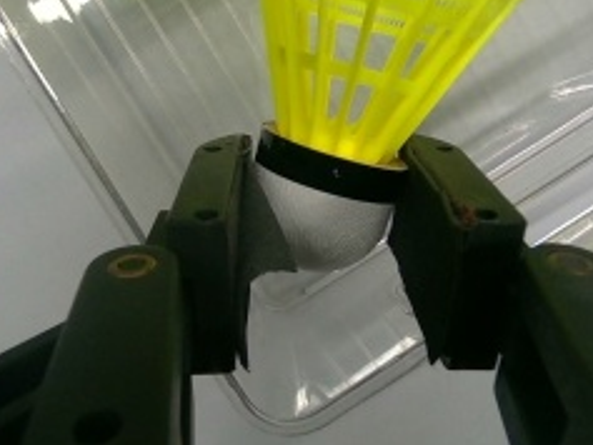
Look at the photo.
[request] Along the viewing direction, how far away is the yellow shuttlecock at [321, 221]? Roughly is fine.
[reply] 100mm
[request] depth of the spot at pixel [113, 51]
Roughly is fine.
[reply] 156mm
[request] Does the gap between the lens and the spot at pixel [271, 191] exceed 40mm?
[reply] yes
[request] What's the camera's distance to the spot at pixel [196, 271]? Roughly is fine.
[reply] 80mm
